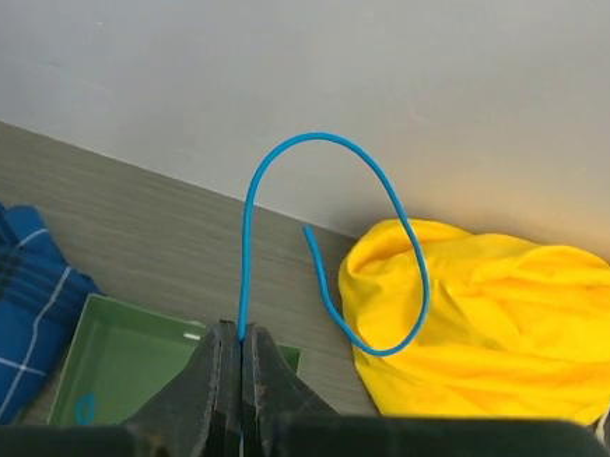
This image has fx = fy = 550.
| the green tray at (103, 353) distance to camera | 46.6 centimetres |
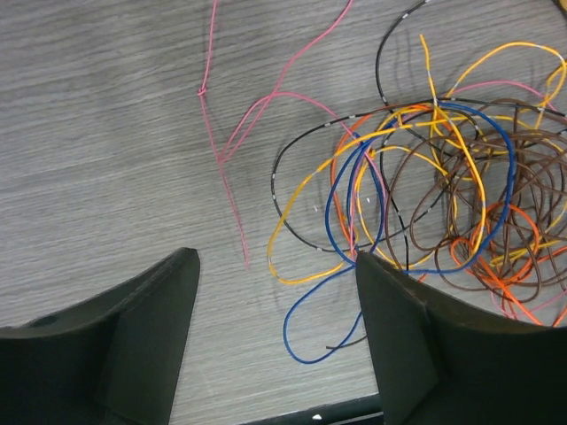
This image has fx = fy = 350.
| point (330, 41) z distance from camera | 19.0 centimetres |
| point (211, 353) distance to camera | 25.8 centimetres |
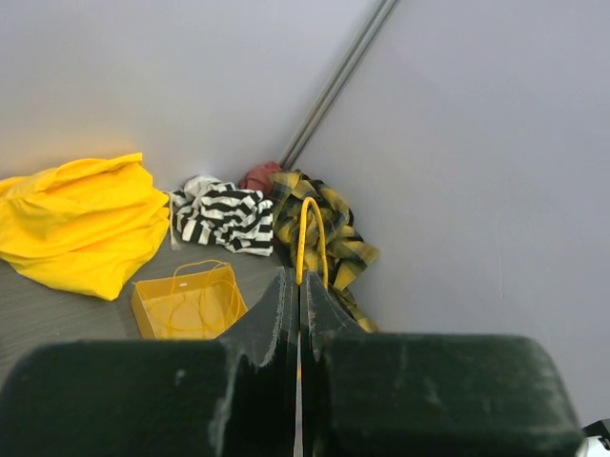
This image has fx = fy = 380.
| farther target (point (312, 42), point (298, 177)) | point (298, 177) |
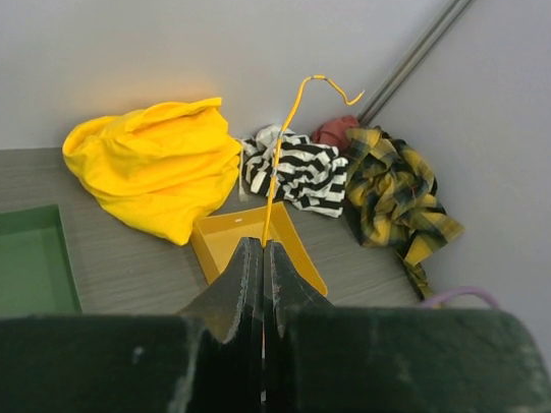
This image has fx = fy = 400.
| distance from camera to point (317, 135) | 98.8 centimetres |
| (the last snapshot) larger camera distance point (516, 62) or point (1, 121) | point (516, 62) |
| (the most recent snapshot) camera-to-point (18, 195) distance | 63.5 centimetres |
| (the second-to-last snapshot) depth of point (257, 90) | 78.0 centimetres |
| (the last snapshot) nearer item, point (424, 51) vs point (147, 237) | point (147, 237) |
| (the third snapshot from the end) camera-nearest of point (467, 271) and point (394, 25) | point (394, 25) |
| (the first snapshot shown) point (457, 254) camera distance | 46.8 centimetres |
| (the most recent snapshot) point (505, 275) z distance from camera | 78.1 centimetres |
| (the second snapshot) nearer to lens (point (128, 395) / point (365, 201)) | point (128, 395) |
